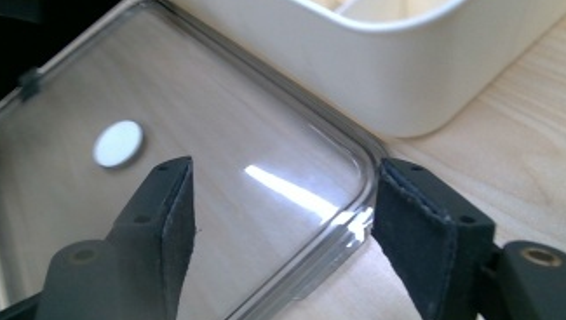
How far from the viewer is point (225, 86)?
0.24 meters

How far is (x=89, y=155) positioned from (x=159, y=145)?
5.8cm

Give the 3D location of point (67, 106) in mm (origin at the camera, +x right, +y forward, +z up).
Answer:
(-175, 292, 43)

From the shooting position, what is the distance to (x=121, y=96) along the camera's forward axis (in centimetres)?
27.5

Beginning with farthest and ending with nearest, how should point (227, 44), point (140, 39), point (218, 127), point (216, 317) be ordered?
point (140, 39), point (227, 44), point (218, 127), point (216, 317)

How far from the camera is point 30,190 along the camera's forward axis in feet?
0.83

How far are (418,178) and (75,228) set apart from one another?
0.21m

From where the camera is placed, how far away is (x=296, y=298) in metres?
0.16

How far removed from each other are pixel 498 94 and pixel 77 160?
0.26 m

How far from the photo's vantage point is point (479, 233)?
68 mm

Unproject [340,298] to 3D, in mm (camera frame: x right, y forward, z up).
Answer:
(23, 156, -57)

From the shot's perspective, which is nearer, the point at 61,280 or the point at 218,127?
the point at 61,280

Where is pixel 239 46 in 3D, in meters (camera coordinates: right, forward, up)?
(-0.030, 0.259, 0.079)

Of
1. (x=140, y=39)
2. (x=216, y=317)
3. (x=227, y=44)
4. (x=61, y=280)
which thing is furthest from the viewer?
(x=140, y=39)

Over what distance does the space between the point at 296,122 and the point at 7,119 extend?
27.3cm

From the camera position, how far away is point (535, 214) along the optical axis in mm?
151

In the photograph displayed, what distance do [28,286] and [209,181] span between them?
124mm

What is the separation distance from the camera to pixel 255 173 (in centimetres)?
20.1

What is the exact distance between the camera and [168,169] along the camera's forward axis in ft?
0.31

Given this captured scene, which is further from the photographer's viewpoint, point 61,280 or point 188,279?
point 188,279

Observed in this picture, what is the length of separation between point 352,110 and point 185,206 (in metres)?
0.12

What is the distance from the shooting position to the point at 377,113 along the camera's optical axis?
172 millimetres

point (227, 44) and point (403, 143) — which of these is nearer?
point (403, 143)
